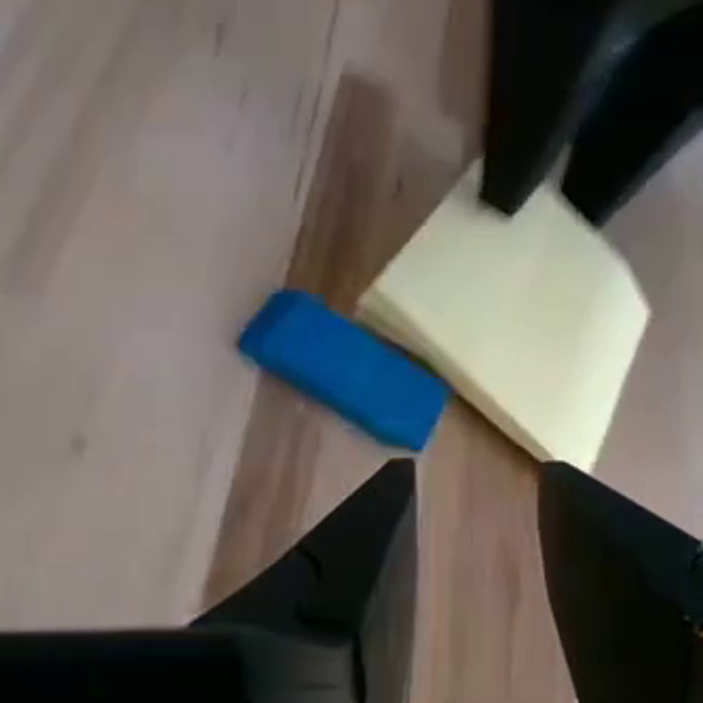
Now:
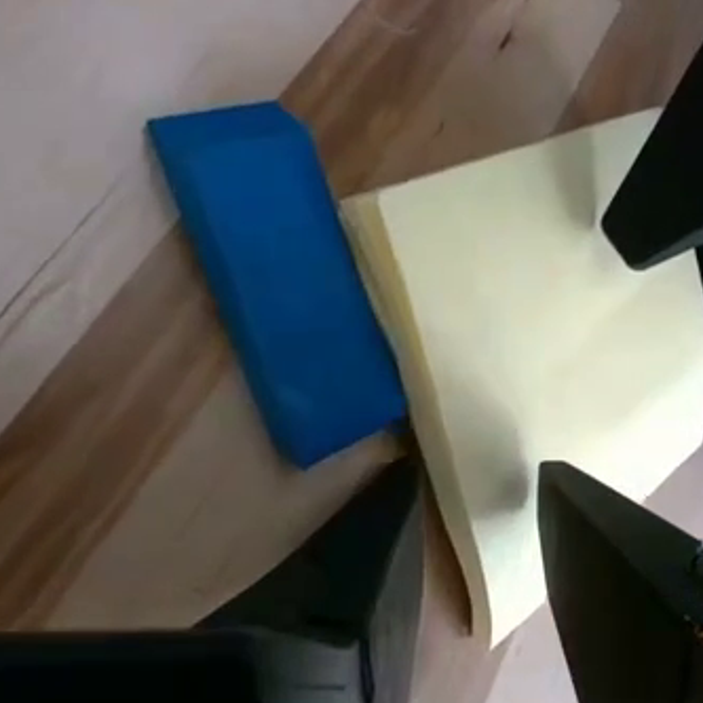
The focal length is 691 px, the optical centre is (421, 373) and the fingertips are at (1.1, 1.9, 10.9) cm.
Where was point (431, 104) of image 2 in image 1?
[372, 238]
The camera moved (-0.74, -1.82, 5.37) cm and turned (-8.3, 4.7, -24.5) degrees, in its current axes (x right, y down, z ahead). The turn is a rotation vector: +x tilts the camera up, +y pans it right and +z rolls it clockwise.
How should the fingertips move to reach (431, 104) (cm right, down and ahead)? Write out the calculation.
Match in image 1: (372, 238)
Lens distortion: small
With the camera's turn undone = (372, 238) rotated by (8.3, -4.7, 24.5) degrees = (398, 111)
Parallax in x = 398 − 431 = -33 px
Pixels from centre = 398 − 421 = -23 px
Depth = (focal length × move right − pixels from centre × move ahead) ÷ parallax = (691 × (-0.74) − (-23) × 5.37) ÷ (-33) = (-511.34 − (-123.51)) ÷ (-33) = -387.83 ÷ (-33) = 11.8 cm
Right of the camera = (x − centre x) × depth ÷ focal length = (431 − 421) × 11.8 ÷ 691 = 0.2 cm
Down from the camera = (y − centre y) × depth ÷ focal length = (104 − 373) × 11.8 ÷ 691 = -4.6 cm
From the fingertips = (right, down, depth) − fingertips = (0.2, -4.6, 11.8) − (1.1, 1.9, 10.9) = (-0.9, -6.5, 0.9) cm
Is that point where the fingertips would close? no
